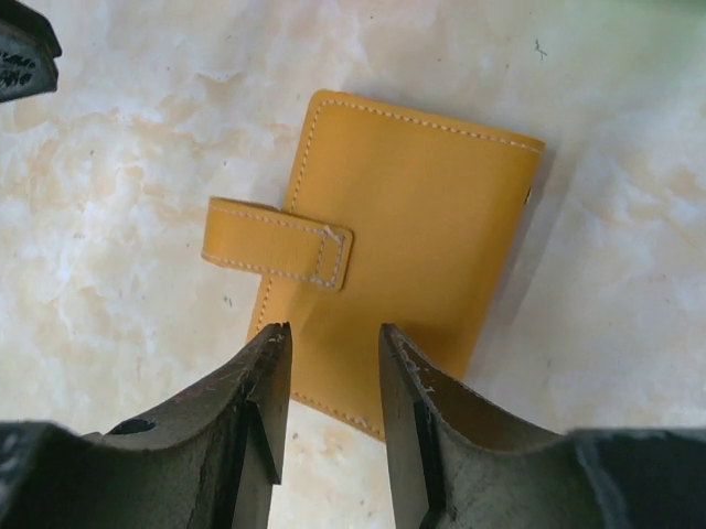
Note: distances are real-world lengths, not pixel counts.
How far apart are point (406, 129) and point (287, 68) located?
0.242ft

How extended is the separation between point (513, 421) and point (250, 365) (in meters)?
0.06

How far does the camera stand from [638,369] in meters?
0.14

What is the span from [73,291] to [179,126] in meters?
0.11

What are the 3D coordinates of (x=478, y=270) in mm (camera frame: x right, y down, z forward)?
(37, 2, 141)

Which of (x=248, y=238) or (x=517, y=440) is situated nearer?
(x=517, y=440)

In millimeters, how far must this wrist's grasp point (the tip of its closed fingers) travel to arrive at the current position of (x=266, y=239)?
38

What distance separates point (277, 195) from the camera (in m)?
0.19

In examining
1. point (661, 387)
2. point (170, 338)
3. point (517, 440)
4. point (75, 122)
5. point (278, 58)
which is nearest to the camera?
point (517, 440)

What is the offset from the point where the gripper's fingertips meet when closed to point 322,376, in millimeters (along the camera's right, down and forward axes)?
(-4, 16, 12)

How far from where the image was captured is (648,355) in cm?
13.6

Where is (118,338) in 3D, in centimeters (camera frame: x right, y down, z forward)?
(-11.8, 3.8, 23.7)

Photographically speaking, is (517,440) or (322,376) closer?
(517,440)

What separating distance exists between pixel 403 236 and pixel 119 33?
195 millimetres

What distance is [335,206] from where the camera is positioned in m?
0.15

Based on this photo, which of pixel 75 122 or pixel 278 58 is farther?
pixel 75 122

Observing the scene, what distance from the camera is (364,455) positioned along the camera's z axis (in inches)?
6.90

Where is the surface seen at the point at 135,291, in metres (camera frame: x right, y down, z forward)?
(-0.107, 0.013, 0.231)

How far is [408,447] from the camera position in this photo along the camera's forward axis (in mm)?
86

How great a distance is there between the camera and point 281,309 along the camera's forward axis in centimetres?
16.3

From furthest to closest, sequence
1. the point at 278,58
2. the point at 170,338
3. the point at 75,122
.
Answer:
the point at 75,122, the point at 170,338, the point at 278,58

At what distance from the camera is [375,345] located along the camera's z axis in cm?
15.3

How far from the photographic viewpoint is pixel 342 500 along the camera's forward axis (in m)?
0.18

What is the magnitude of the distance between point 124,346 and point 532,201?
0.655 feet

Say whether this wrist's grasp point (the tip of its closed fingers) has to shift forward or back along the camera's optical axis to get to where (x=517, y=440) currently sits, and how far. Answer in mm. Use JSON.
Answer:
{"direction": "back", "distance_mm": 83}

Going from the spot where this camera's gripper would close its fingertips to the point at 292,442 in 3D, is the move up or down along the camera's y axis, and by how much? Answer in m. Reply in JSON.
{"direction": "down", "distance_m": 0.050}

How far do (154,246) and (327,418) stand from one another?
0.12 metres
